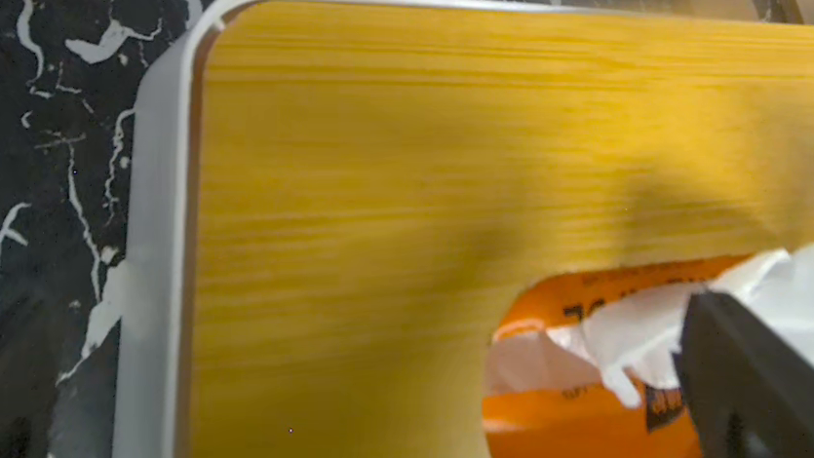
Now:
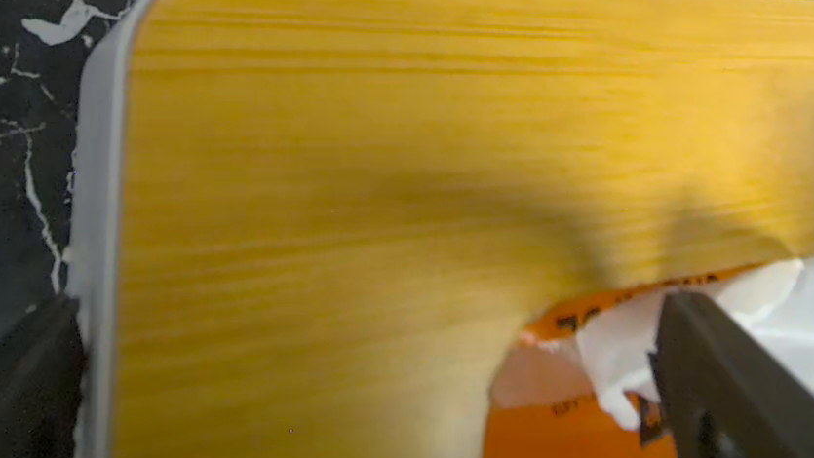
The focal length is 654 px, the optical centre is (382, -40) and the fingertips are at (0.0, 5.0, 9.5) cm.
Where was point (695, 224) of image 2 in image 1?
[676, 219]
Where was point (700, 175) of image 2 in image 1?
[682, 176]
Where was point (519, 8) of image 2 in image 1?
[514, 33]
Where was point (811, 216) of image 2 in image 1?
[790, 216]
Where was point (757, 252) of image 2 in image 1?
[740, 246]
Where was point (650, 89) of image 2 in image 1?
[632, 101]
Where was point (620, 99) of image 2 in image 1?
[604, 110]
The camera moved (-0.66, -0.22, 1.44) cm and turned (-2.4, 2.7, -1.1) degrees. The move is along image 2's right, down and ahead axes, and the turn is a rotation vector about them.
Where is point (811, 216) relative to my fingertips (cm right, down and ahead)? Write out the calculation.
Match in image 1: (790, 216)
Lens distortion: small
With the camera's turn undone = (790, 216) rotated by (2.4, -2.7, 1.1) degrees = (738, 186)
Shift in x = 738 - 811 = -73 px
Pixels from centre = 738 - 382 = 356 px
Depth = (focal length * move right - pixels from centre * move ahead) / shift = (654 * (-0.66) - 356 * 1.44) / (-73) = (-431.64 - 512.64) / (-73) = -944.28 / (-73) = 12.9 cm
Right of the camera ≈ 8.5 cm
Down from the camera ≈ 4.8 cm
Offset = (right, down, depth) - fingertips = (8.5, 4.8, 12.9) - (0.0, 5.0, 9.5) = (8.5, -0.2, 3.4) cm
Between the fingers? no
